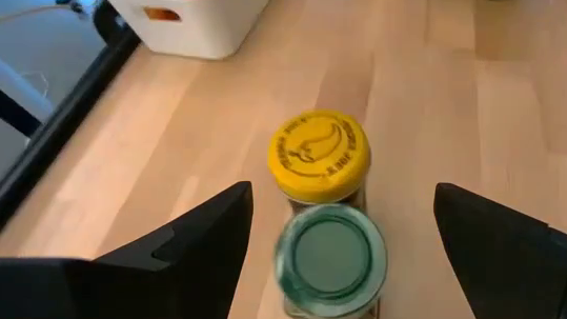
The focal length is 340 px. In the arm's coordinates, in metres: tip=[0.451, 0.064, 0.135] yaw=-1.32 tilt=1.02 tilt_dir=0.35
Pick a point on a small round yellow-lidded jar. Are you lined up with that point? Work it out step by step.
Small round yellow-lidded jar: at (318, 155)
Spot straight below the gripper: (342, 238)
Error right in the image ≈ -0.008 m
Error up in the image ≈ 0.038 m
Image right, in the arm's axes = (cos(yaw), sin(yaw)) = (cos(-1.32), sin(-1.32)) = (0.248, -0.969)
Image up, in the arm's axes = (-sin(yaw), cos(yaw)) = (0.969, 0.248)
Move = error right · image right + error up · image up = -0.008 · (0.248, -0.969) + 0.038 · (0.969, 0.248) = (0.035, 0.017) m
Goal = tip + move = (0.451, 0.064) + (0.035, 0.017) = (0.486, 0.081) m
Length of the move = √(0.035² + 0.017²) = 0.039 m
Lined up (within 0.02 m)? 0.039 ≥ 0.02, so no
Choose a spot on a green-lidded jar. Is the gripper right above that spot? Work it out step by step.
Green-lidded jar: at (330, 255)
Spot straight below the gripper: (342, 238)
Error right in the image ≈ -0.005 m
Error up in the image ≈ -0.007 m
Image right, in the arm's axes = (cos(yaw), sin(yaw)) = (cos(-1.32), sin(-1.32)) = (0.248, -0.969)
Image up, in the arm's axes = (-sin(yaw), cos(yaw)) = (0.969, 0.248)
Move = error right · image right + error up · image up = -0.005 · (0.248, -0.969) + (-0.007) · (0.969, 0.248) = (-0.008, 0.003) m
Goal = tip + move = (0.451, 0.064) + (-0.008, 0.003) = (0.443, 0.067) m
Length of the move = √((-0.008)² + 0.003²) = 0.009 m
Lined up (within 0.02 m)? 0.009 < 0.02, so yes
